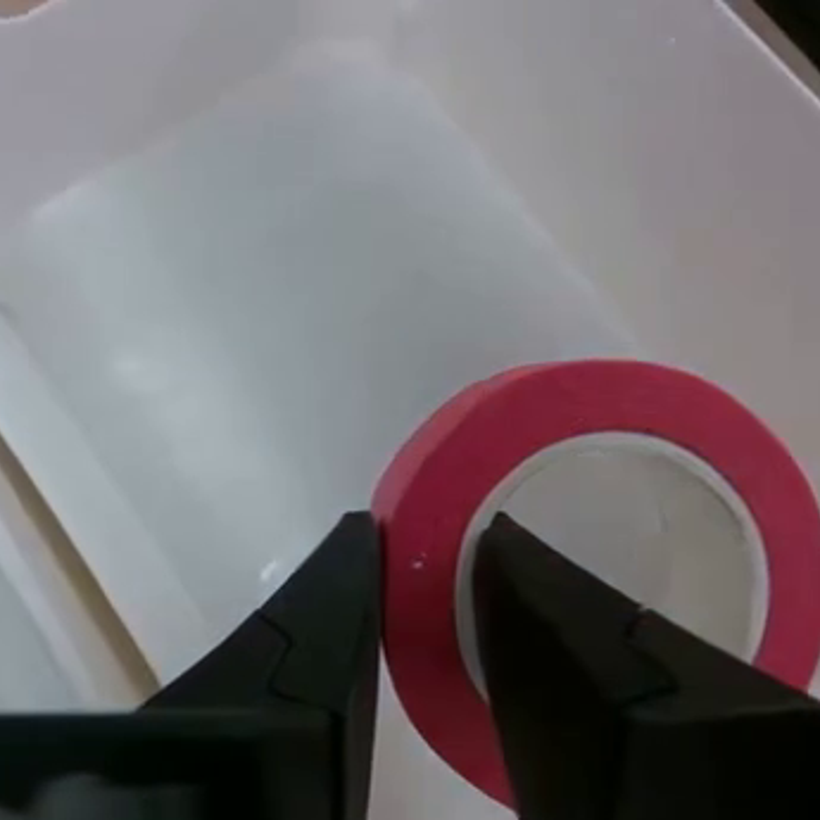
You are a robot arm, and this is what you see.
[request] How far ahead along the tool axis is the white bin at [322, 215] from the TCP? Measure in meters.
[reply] 0.110 meters.
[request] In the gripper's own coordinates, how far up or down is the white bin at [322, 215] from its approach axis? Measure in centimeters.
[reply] Up by 3.8 centimeters.
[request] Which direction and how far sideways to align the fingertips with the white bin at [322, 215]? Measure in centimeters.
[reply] Left by 2.2 centimeters.
